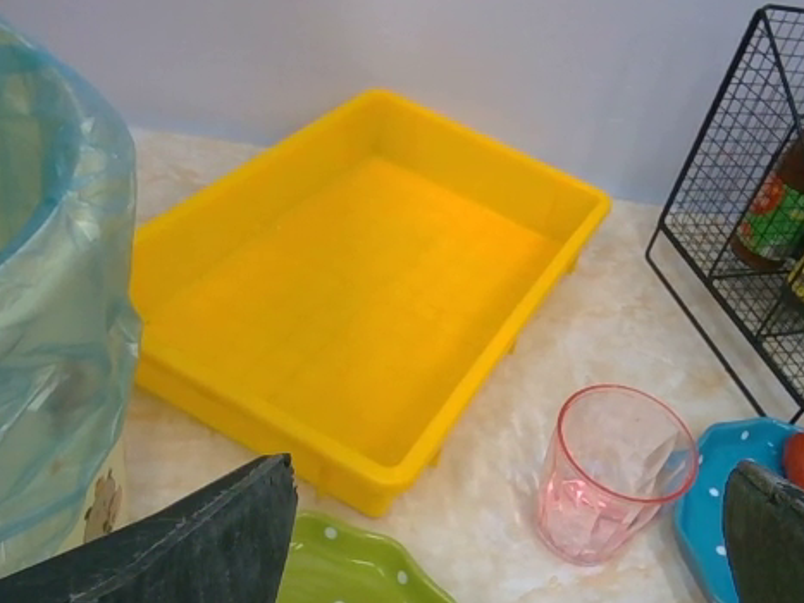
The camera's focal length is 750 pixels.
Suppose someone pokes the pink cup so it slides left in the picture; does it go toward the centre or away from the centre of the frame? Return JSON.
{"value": "toward the centre"}
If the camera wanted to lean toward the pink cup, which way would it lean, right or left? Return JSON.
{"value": "right"}
